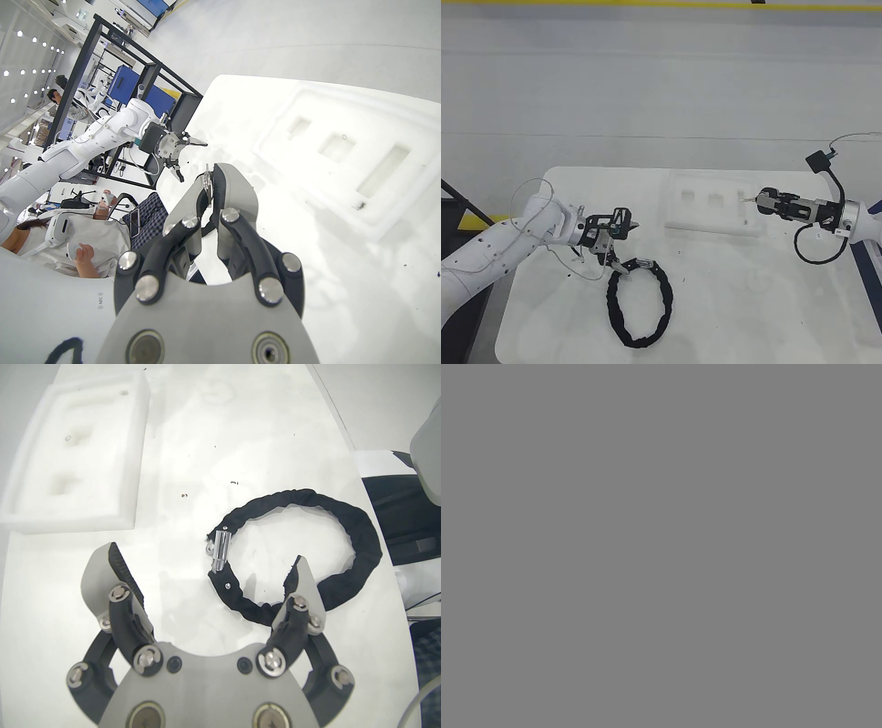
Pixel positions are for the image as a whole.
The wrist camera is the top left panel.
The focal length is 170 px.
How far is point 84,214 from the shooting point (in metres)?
0.91

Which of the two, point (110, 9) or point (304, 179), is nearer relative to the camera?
point (304, 179)

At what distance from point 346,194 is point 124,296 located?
338 millimetres

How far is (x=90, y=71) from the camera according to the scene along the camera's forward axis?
3711 millimetres

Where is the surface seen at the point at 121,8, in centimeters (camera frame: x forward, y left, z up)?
(410.1, 253.0, 457.6)

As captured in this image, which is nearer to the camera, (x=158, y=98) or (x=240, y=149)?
(x=240, y=149)

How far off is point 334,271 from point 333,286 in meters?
0.03

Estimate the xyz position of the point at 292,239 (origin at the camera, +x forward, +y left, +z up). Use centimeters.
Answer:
(34.0, -16.4, -13.5)

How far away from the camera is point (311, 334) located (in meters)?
0.27

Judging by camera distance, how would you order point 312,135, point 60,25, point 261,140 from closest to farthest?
point 312,135, point 261,140, point 60,25

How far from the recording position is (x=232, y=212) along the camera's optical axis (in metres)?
0.09

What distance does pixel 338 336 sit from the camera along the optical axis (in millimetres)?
242

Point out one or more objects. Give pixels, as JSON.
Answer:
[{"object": "key", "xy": [205, 182]}]

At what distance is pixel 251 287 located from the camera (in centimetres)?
6.0

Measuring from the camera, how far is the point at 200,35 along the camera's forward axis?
2421mm

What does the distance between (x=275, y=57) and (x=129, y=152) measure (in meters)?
2.82

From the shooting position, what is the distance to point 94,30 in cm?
70.8

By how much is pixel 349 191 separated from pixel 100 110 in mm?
3250
